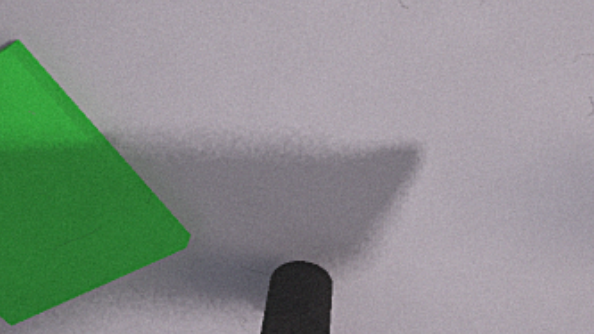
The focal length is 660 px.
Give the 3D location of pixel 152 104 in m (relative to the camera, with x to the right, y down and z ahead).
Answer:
(-0.043, -0.019, 0.198)

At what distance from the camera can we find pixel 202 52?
0.615 feet

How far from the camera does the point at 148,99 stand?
0.20m

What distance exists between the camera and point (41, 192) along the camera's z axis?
212mm

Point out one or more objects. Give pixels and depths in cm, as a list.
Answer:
- tile (9,188): 21.3 cm
- cap (298,311): 20.8 cm

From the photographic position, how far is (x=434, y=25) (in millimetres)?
176

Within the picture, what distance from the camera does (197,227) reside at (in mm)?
224

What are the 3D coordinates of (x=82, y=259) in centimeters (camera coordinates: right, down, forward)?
(-7.2, 3.1, 22.7)

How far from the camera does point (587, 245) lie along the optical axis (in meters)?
0.21

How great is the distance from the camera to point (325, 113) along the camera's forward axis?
0.20 metres

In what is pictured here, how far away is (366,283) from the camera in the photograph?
0.23 m
